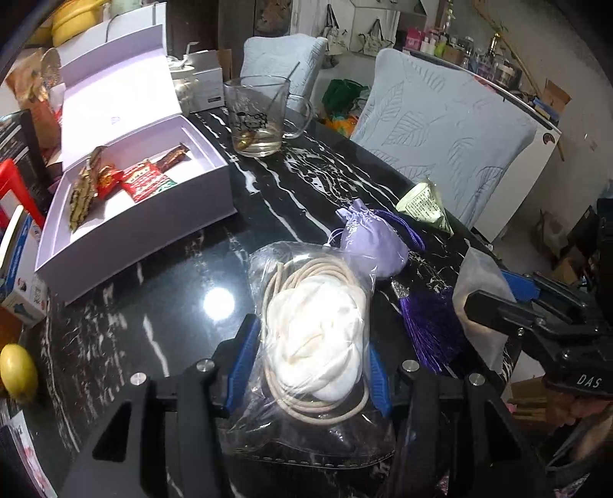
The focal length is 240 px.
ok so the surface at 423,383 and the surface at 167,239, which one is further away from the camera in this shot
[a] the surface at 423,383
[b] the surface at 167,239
b
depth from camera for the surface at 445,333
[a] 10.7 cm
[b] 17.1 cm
b
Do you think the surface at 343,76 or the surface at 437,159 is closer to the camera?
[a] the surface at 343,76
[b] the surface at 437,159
b
